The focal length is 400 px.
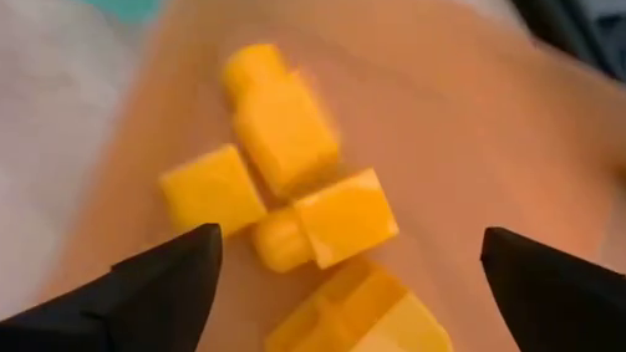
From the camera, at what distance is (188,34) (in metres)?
0.187

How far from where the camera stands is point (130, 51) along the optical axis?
0.603ft

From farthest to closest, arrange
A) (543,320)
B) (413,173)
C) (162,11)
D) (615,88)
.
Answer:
(413,173), (162,11), (615,88), (543,320)

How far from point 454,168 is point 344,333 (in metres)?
0.109

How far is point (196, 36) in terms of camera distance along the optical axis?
0.187 m

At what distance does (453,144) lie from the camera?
0.696 ft

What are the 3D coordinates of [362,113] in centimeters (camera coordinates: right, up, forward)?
(2.5, 3.2, 20.3)

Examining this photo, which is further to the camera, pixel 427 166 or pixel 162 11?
pixel 427 166

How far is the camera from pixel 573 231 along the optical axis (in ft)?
0.739

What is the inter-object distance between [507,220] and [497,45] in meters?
0.106

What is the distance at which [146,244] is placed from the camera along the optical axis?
187 millimetres

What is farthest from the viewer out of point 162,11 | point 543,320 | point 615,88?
point 162,11

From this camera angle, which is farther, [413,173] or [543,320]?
[413,173]

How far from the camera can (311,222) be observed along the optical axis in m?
0.166

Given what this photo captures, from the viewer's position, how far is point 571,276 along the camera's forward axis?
0.074 meters

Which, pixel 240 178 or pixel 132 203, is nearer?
pixel 240 178

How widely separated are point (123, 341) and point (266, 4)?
0.507 ft

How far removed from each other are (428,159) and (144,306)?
170 mm

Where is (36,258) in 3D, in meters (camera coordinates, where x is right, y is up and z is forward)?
(-0.124, -0.037, 0.181)

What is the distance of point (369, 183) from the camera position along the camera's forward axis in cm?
17.2

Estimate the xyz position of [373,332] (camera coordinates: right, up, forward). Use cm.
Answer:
(2.1, -5.5, 14.1)

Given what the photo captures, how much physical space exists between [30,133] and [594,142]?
0.900ft

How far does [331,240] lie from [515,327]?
8.7 cm
